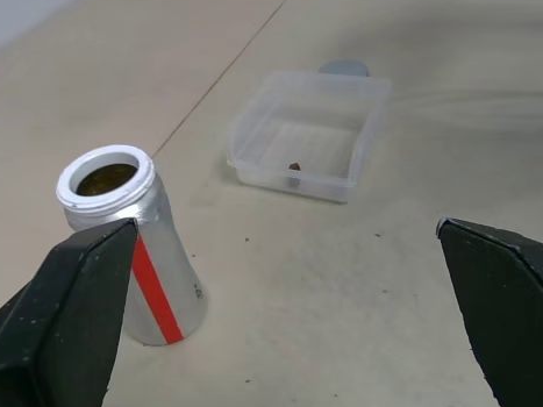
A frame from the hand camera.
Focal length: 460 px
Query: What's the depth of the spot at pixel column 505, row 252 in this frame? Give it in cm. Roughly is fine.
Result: 8 centimeters
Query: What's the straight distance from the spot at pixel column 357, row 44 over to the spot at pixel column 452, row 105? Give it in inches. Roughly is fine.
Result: 6 inches
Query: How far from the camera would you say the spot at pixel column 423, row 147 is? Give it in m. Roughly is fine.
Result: 0.35 meters
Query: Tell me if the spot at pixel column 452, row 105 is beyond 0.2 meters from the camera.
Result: yes
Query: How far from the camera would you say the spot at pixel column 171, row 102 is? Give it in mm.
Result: 430 millimeters
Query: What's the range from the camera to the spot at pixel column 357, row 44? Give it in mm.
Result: 479 millimeters
